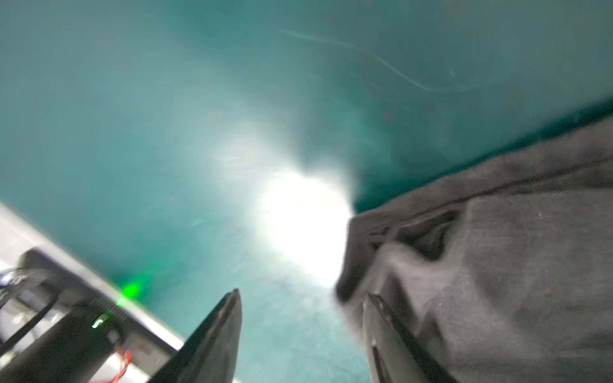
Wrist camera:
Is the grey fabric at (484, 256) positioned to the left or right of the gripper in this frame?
right
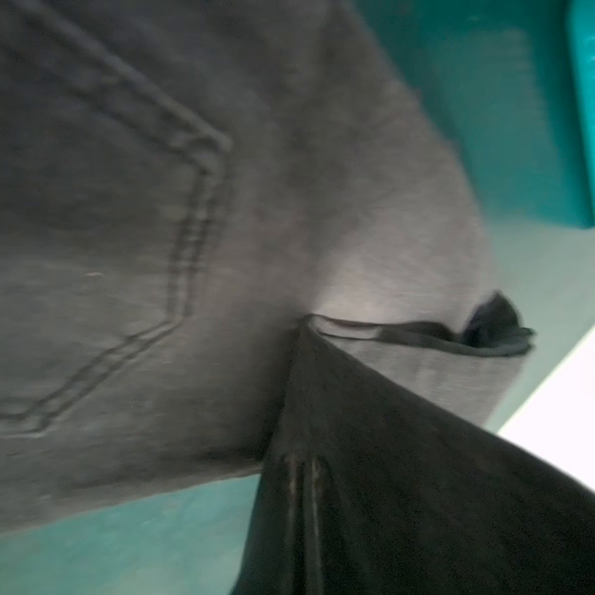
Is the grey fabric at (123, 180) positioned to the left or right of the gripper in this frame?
left
